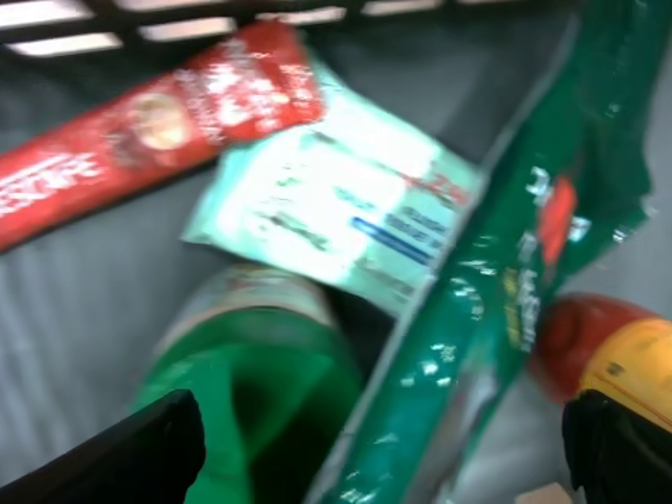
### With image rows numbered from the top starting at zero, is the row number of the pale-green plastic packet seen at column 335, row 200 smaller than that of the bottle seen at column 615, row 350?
Yes.

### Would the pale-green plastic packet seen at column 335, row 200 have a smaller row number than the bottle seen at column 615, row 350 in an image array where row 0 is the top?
Yes.

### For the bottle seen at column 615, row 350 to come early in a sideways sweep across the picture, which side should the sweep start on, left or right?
Right.

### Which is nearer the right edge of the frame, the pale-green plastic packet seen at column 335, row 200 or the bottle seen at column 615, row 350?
The bottle.

